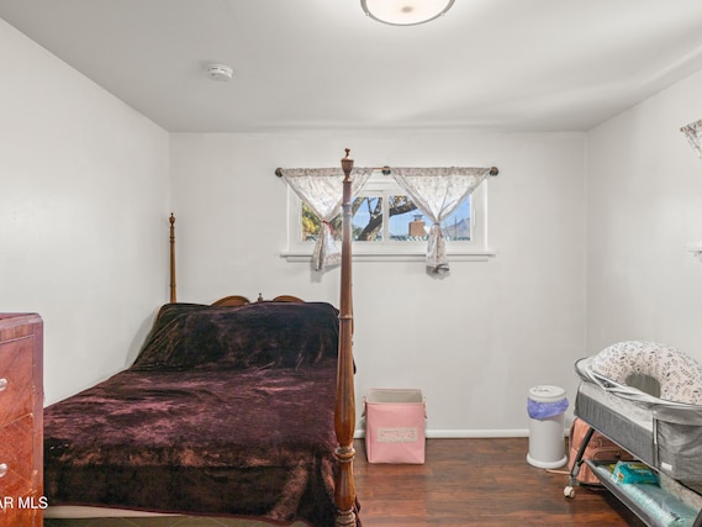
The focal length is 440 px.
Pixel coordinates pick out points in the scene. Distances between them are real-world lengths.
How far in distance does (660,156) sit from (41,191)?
3.36 metres

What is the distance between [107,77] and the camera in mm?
2451

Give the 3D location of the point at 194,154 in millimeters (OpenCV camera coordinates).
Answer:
(-1243, -863, 3514)

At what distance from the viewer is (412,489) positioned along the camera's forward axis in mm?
2629

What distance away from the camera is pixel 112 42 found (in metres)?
2.05

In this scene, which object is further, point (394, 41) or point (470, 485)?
point (470, 485)

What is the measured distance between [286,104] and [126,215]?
1.28 metres

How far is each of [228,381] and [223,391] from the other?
0.64 ft

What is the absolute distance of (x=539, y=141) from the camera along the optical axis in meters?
3.43

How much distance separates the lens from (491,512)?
2.39 m

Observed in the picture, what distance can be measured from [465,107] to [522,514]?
2.45 meters

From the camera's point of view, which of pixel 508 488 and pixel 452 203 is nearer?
pixel 508 488

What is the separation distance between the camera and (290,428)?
1777mm

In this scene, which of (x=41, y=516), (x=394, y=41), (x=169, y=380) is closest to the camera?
(x=41, y=516)

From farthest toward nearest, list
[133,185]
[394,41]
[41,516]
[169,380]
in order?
[133,185] > [169,380] > [394,41] > [41,516]

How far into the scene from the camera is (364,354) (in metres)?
3.47

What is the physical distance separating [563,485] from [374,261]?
1942mm

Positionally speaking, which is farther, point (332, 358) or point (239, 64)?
point (332, 358)

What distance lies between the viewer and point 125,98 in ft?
9.12

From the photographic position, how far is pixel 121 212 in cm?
286

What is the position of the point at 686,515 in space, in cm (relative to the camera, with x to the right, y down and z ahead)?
(145, 109, 188)

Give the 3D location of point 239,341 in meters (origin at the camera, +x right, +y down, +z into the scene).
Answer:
(-0.73, 0.51, 2.91)

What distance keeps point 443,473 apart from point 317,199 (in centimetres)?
213
